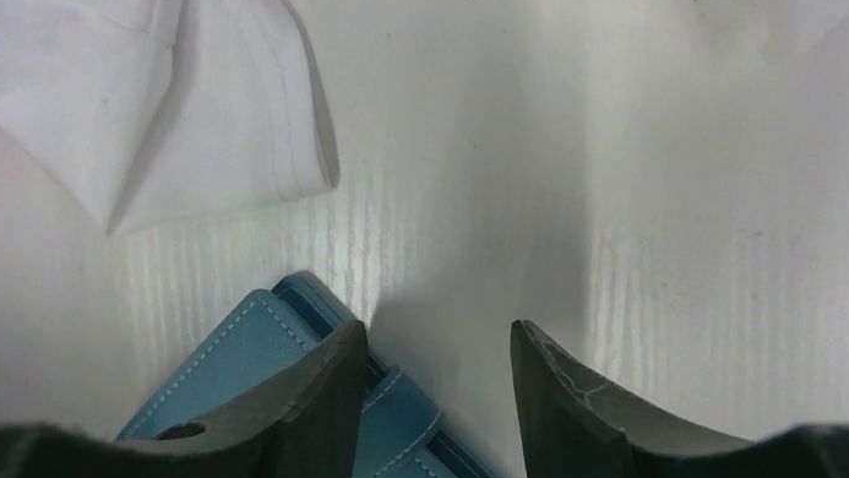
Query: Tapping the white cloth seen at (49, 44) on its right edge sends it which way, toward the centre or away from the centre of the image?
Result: Away from the centre.
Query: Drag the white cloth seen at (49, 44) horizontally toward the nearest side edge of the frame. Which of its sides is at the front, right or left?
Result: Left.
